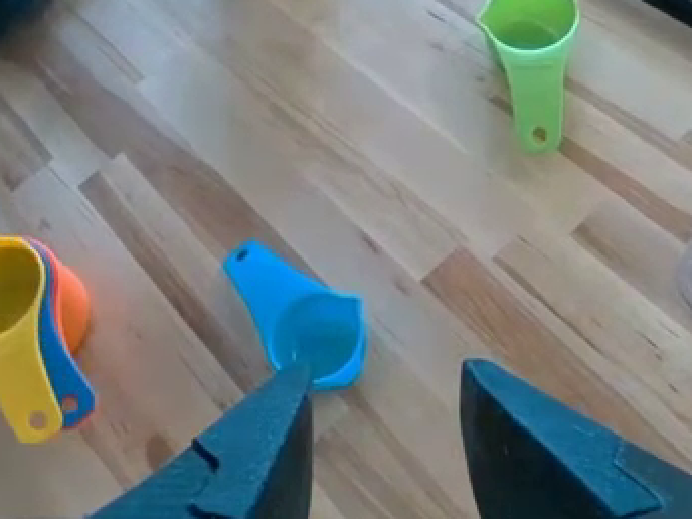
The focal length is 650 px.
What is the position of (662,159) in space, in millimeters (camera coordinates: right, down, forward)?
(209, -66, 436)

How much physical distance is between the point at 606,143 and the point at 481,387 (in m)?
0.401

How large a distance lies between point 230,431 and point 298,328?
1.092 feet

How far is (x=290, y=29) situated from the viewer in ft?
1.784

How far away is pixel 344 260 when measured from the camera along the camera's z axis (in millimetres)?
444

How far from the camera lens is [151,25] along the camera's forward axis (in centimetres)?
57.5

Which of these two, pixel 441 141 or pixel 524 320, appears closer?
pixel 524 320

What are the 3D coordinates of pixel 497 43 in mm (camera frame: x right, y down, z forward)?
(105, -149, 457)

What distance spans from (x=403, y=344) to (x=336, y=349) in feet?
0.149

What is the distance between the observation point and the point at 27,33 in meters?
0.599

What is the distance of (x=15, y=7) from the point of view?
1.945 ft

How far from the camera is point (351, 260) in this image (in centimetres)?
44.3

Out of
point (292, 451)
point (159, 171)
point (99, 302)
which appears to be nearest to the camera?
point (292, 451)

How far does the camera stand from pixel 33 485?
1.352ft

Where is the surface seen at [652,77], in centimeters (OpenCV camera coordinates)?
(21.6, -12.8, 46.5)

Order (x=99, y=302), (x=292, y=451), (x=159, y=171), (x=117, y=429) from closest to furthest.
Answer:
(x=292, y=451)
(x=117, y=429)
(x=99, y=302)
(x=159, y=171)

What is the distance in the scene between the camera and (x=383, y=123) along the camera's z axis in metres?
0.487

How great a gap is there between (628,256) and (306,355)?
211 mm

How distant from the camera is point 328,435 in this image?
39.6 cm

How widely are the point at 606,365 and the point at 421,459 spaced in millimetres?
123

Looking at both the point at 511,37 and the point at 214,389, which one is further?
the point at 511,37

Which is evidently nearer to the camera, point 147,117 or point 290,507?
point 290,507

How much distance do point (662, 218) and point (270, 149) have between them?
0.904 feet
